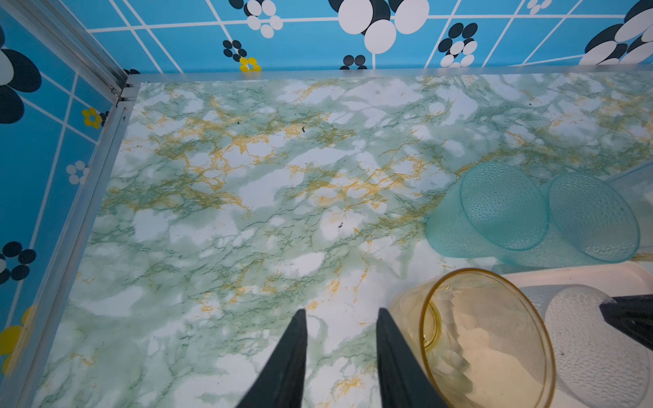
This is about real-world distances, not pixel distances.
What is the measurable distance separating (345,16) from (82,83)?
0.437 metres

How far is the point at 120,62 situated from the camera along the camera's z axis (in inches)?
15.47

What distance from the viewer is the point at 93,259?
0.278 metres

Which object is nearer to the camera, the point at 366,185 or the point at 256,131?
the point at 366,185

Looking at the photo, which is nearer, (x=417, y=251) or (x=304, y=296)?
(x=304, y=296)

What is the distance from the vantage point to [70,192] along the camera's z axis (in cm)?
34.7

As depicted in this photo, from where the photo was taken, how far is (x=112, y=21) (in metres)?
0.340

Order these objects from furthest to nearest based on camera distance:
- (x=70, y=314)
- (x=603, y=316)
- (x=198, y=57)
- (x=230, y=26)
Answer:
1. (x=198, y=57)
2. (x=230, y=26)
3. (x=70, y=314)
4. (x=603, y=316)

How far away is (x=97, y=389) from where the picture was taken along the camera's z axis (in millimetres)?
233

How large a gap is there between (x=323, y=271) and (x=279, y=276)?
55mm

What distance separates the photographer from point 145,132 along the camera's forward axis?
34.7 cm

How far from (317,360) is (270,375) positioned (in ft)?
0.750

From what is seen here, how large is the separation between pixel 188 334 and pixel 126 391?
0.221ft

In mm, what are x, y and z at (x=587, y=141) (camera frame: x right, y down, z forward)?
(410, -73, 379)

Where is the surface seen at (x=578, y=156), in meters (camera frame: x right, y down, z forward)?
(0.383, -0.048, 0.367)

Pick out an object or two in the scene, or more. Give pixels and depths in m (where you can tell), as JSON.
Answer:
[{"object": "tall amber glass", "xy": [487, 339]}, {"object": "bare table", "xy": [247, 211], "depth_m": 0.309}]

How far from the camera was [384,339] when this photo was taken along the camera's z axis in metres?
0.077

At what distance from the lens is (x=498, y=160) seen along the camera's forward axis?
1.180ft
